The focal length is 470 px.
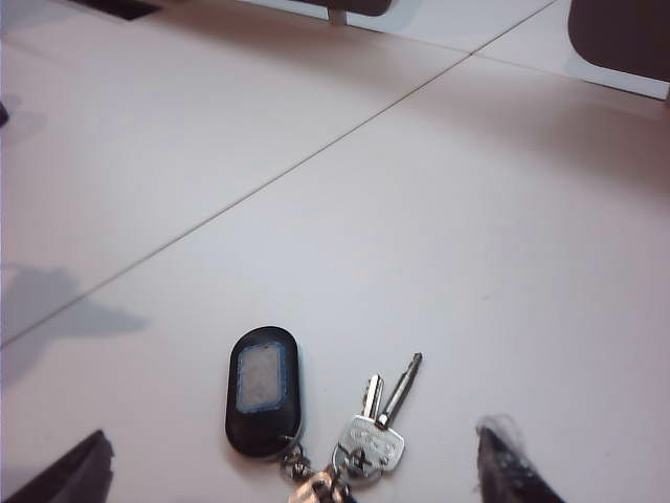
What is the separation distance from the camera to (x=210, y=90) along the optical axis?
1.692 ft

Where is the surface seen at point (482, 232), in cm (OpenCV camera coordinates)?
(9.2, -1.2, 31.1)

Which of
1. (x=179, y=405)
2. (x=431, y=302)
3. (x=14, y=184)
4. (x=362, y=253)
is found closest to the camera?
(x=179, y=405)

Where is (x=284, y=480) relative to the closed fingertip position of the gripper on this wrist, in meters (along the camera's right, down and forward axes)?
(-0.016, 0.065, 0.116)

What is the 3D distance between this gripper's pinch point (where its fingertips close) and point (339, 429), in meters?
0.139

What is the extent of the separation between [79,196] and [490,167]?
0.332m

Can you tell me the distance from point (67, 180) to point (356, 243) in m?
0.272

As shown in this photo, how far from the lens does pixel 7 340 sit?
0.290 metres

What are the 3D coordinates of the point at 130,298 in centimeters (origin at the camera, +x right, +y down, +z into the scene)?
(-13.4, 3.0, 30.3)

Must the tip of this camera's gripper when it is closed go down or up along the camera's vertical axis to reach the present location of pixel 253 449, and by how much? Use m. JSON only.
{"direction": "down", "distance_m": 0.051}

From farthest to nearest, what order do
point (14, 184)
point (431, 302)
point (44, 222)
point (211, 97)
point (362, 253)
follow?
1. point (211, 97)
2. point (14, 184)
3. point (44, 222)
4. point (362, 253)
5. point (431, 302)

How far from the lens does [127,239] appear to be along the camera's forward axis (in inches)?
13.67

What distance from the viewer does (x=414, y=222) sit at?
0.326m

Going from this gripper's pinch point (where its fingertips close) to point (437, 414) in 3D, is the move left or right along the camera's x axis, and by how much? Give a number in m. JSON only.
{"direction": "right", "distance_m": 0.054}

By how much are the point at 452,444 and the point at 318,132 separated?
0.966ft

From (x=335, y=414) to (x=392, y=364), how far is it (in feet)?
0.129

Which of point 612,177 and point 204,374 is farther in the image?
point 612,177

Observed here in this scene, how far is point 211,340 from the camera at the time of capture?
0.272 m

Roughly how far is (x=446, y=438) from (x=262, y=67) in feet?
1.511

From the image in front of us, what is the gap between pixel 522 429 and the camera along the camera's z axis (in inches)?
8.55

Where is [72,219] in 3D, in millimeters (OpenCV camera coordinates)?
(-208, -24, 372)

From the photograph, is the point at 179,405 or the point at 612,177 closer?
the point at 179,405

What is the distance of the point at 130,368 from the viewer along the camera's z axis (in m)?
0.264

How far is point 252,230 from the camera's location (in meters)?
0.339

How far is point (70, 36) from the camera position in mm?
707

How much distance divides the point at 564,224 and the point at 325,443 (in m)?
0.204
